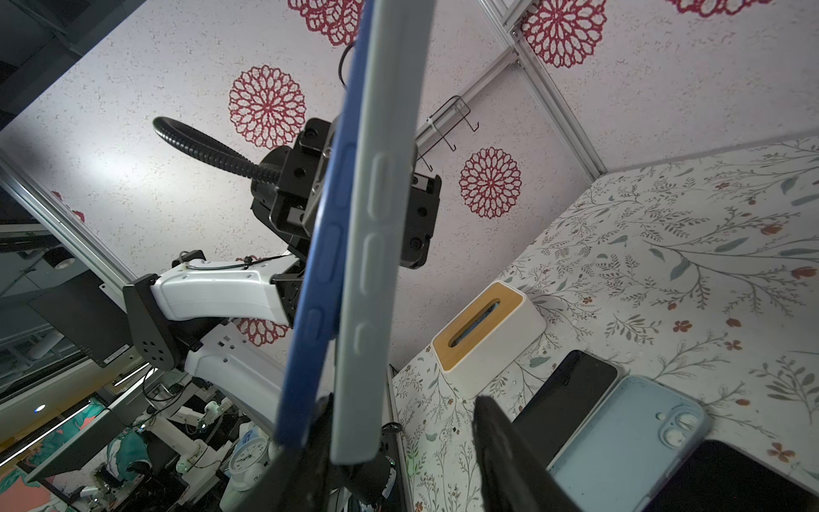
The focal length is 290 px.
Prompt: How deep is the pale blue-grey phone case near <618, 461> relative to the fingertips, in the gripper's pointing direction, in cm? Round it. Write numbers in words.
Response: Ten centimetres.

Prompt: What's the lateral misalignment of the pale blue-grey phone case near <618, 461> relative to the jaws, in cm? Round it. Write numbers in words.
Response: Right twenty centimetres.

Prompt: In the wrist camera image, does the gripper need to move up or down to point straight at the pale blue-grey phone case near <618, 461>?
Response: Down.

